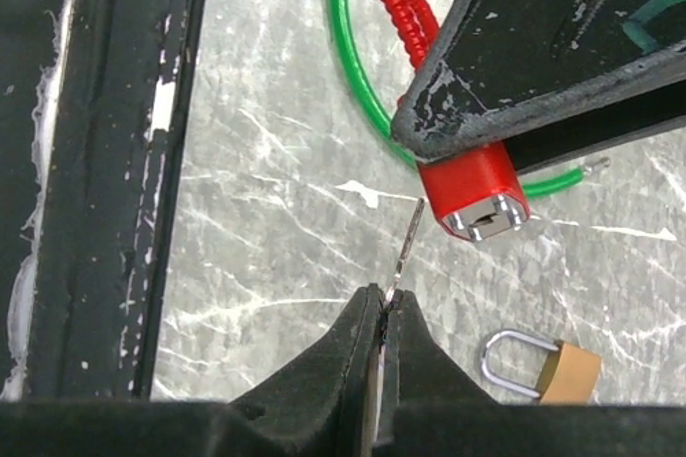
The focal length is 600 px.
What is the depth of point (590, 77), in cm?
10.9
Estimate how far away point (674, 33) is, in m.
0.102
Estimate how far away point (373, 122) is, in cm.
41.6
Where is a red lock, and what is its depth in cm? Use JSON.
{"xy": [472, 187], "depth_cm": 12.4}
